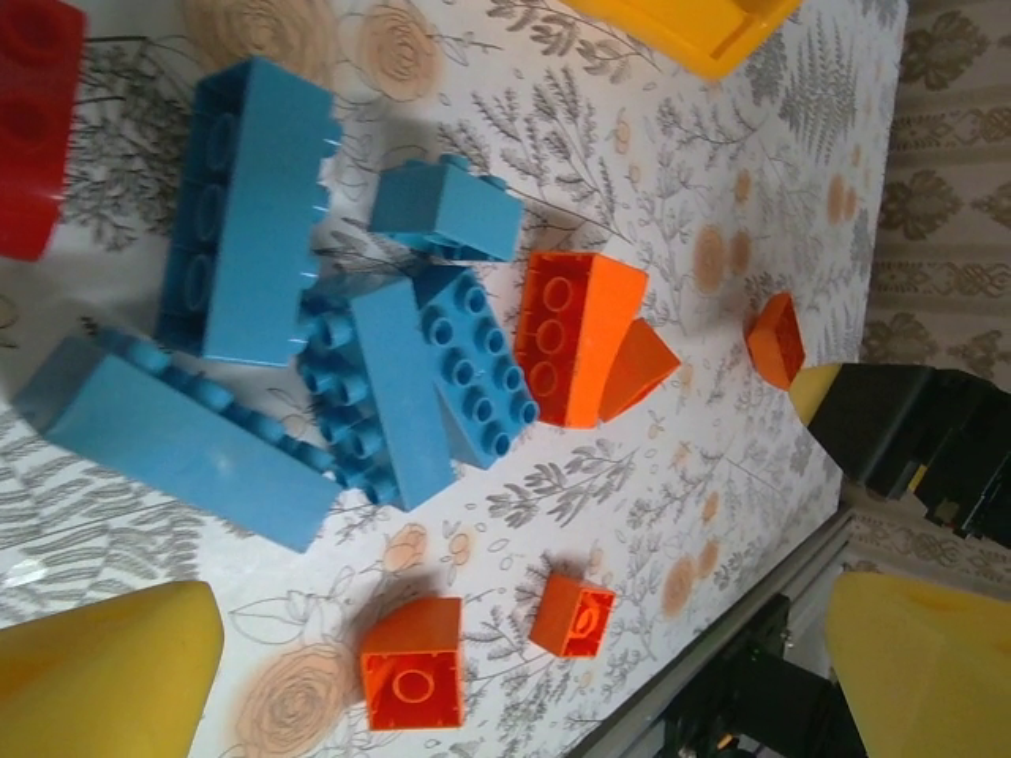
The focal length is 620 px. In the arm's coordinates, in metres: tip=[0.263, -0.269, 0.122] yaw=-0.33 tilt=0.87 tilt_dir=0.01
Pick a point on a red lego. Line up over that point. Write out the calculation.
Red lego: pixel (40, 30)
Going straight down, the gripper lands at: (281, 488)
Offset right in the picture: about -0.032 m
Offset up in the picture: about 0.094 m
Picture right, in the arm's axes = (cos(yaw), sin(yaw)) = (cos(-0.33), sin(-0.33)) = (0.946, -0.324)
Picture up, in the arm's axes = (-sin(yaw), cos(yaw)) = (0.324, 0.946)
Move = offset right * picture right + offset up * picture up = -0.032 * (0.946, -0.324) + 0.094 * (0.324, 0.946) = (0.000, 0.099) m
New position = tip + move = (0.263, -0.269) + (0.000, 0.099) = (0.263, -0.170) m
Distance to move = sqrt(0.000^2 + 0.099^2) = 0.099 m
Lined up before the move (within 0.02 m)? 0.099 >= 0.02, so no
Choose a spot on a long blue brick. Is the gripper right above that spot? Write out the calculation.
Long blue brick: pixel (111, 398)
Going straight down, the gripper lands at: (281, 488)
Offset right in the picture: about -0.032 m
Offset up in the picture: about 0.027 m
Picture right, in the arm's axes = (cos(yaw), sin(yaw)) = (cos(-0.33), sin(-0.33)) = (0.946, -0.324)
Picture up, in the arm's axes = (-sin(yaw), cos(yaw)) = (0.324, 0.946)
Move = offset right * picture right + offset up * picture up = -0.032 * (0.946, -0.324) + 0.027 * (0.324, 0.946) = (-0.022, 0.036) m
New position = tip + move = (0.263, -0.269) + (-0.022, 0.036) = (0.241, -0.233) m
Distance to move = sqrt((-0.022)^2 + 0.036^2) = 0.042 m
Lined up (within 0.02 m)? 0.042 >= 0.02, so no
